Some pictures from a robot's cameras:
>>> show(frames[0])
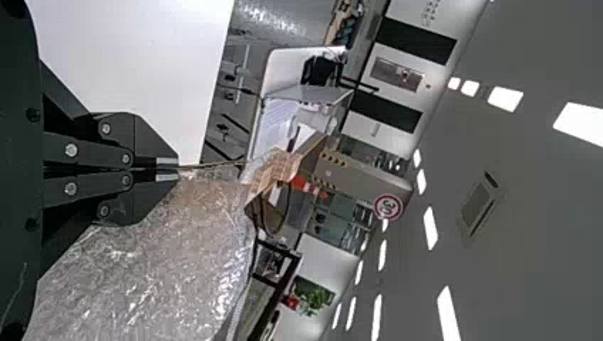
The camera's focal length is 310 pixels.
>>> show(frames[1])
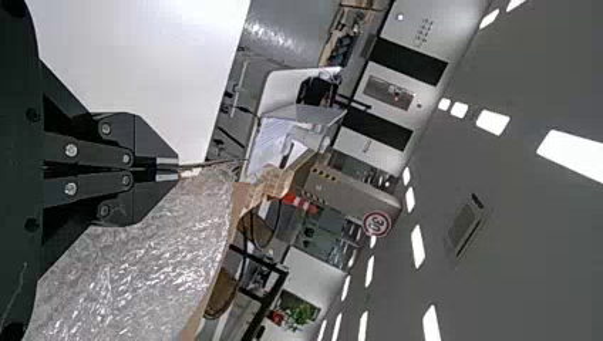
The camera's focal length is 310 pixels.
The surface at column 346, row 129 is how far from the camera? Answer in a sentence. Along the camera's viewing axis, the surface at column 346, row 129 is 11.09 m out.
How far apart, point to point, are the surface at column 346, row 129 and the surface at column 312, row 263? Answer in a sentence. The segment joining the surface at column 346, row 129 and the surface at column 312, row 263 has a length of 5.23 m.
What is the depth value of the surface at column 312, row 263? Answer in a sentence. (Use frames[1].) The estimated depth of the surface at column 312, row 263 from the camera is 11.79 m.
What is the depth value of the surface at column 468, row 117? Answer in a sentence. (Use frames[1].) The camera sees the surface at column 468, row 117 at a depth of 6.17 m.
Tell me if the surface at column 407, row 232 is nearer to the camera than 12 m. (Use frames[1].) Yes
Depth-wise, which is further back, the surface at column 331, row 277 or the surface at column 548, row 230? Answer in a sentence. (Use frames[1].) Between the surface at column 331, row 277 and the surface at column 548, row 230, the more distant from the lens is the surface at column 331, row 277.
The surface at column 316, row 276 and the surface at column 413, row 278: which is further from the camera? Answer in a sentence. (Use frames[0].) Checking the surface at column 316, row 276 against the surface at column 413, row 278, the farther from the camera turns out to be the surface at column 316, row 276.
